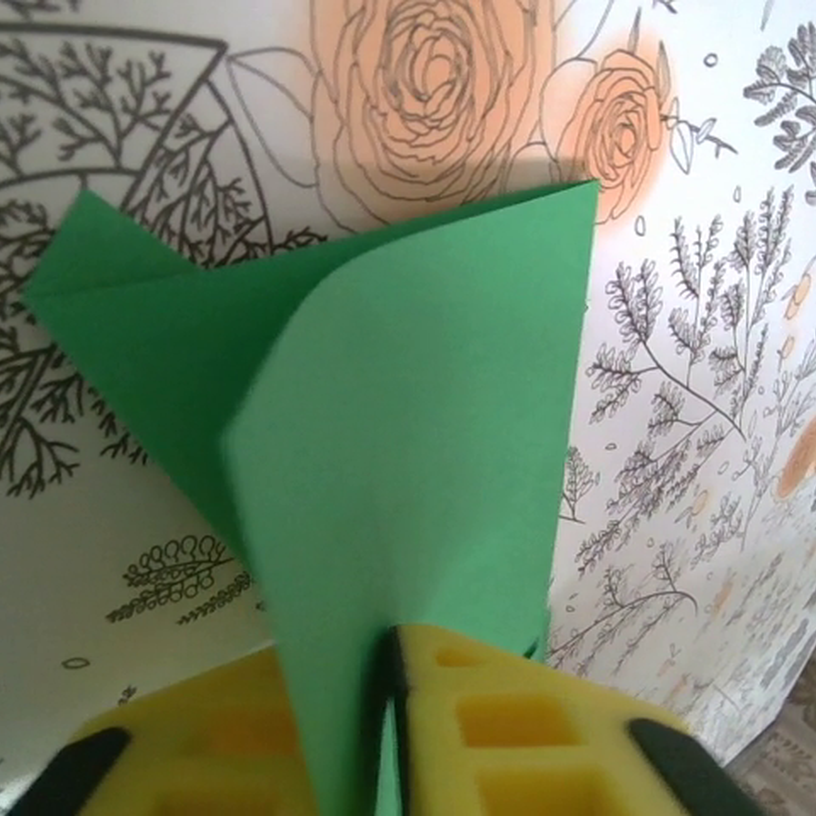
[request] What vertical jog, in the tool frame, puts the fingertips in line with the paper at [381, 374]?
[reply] up 4.0 centimeters
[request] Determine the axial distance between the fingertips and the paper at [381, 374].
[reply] 0.6 centimeters
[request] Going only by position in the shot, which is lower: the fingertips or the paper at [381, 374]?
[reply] the fingertips
